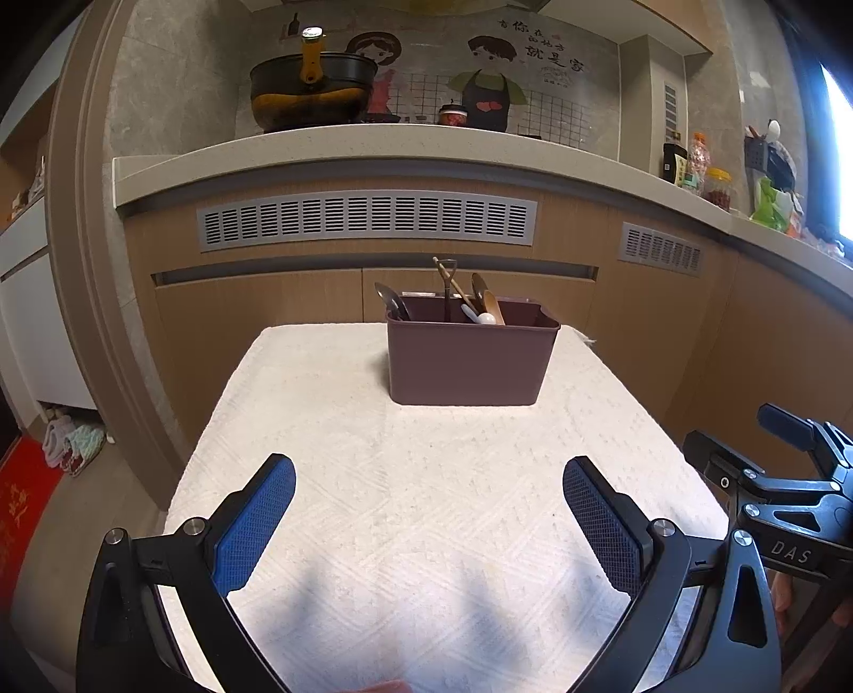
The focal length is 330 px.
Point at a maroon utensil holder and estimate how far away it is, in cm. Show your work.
Pixel: (457, 362)
Edge pixels: (389, 348), (550, 355)
Apparent size = √((550 - 389)² + (355 - 348)²) = 161 px
Actual size ≈ 17.7 cm
Distance from the camera = focal length × actual size / apparent size = 330 × 17.7 / 161 = 36.3 cm
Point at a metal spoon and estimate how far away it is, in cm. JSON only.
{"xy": [389, 297], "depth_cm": 35.6}
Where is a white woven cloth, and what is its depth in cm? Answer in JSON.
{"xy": [427, 554], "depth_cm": 21.7}
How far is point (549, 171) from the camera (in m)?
0.442
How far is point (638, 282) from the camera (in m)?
0.579
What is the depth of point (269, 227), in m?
0.464
